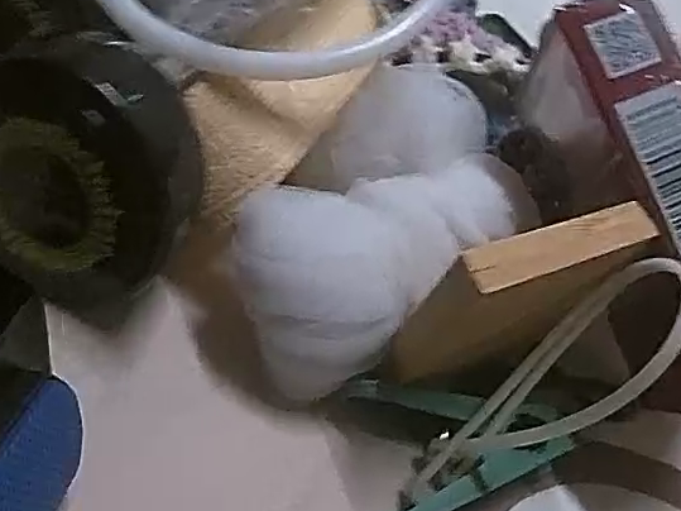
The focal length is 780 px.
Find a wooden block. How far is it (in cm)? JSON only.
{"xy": [500, 296], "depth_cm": 12.1}
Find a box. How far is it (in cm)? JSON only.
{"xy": [612, 90], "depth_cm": 14.5}
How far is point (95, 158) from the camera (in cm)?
11.8
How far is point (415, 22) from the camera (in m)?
0.15
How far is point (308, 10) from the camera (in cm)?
16.0
